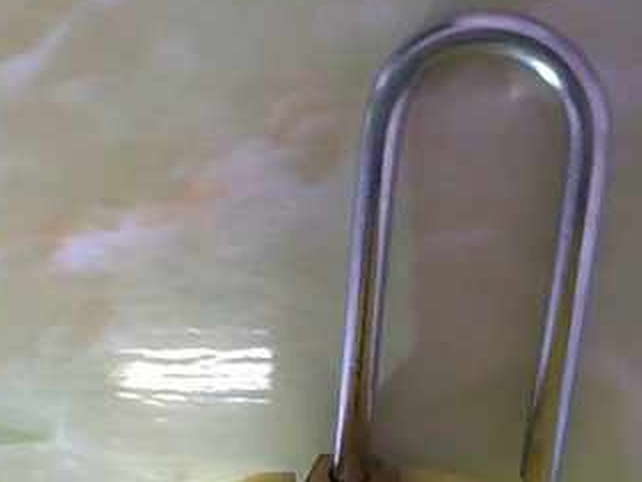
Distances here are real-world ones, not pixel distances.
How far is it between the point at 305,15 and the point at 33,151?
0.039 meters

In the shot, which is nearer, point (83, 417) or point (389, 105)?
point (389, 105)

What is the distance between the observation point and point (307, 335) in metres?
0.094

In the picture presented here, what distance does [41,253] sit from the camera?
0.328 ft

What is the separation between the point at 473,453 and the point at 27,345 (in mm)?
60

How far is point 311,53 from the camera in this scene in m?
0.081

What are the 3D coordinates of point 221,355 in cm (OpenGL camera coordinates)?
(-1.2, -1.4, -9.8)

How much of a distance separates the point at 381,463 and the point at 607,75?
53 mm

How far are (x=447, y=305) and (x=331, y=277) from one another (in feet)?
0.044

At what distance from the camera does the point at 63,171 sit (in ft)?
0.309

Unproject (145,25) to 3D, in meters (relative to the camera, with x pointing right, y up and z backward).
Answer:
(-0.019, 0.024, -0.084)

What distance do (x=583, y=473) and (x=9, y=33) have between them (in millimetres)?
84

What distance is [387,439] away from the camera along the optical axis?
0.314 feet

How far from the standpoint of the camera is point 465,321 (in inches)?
3.43

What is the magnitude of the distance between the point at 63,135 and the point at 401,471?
0.188 ft

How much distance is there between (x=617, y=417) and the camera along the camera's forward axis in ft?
0.284

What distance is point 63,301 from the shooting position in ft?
0.334

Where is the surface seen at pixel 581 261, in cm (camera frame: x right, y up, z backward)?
(2.7, -0.2, -8.0)

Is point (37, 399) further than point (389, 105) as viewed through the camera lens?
Yes

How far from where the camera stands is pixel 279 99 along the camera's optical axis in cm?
8.3
